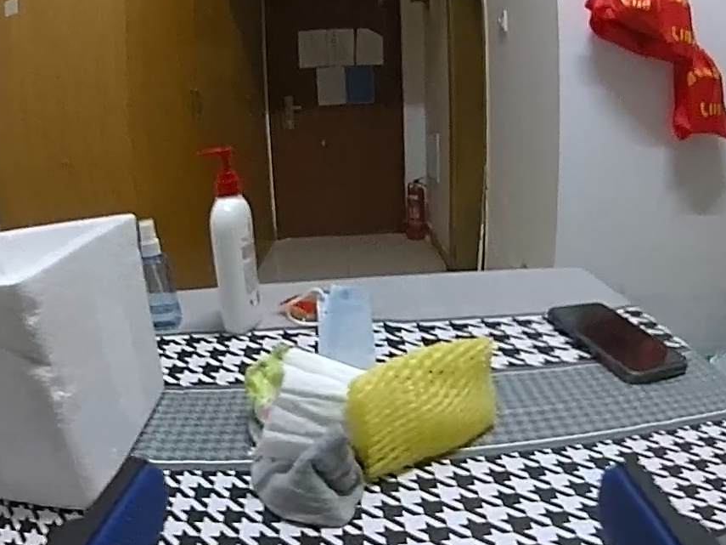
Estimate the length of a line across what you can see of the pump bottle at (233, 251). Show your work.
Physical span: about 19.8 cm
Opposite edges: (222, 146), (242, 331)
Span in the image = sqrt((242 - 222)^2 + (331 - 146)^2) = 186 px
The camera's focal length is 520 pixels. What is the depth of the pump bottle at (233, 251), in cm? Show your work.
Depth = focal length * physical span / span in the image = 520 * 19.8 / 186 = 55.4 cm
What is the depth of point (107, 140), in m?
1.39
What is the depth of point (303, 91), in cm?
368.8
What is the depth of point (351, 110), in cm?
376.1
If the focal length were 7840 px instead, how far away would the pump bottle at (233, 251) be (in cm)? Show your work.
Depth = focal length * physical span / span in the image = 7840 * 19.8 / 186 = 834.6 cm
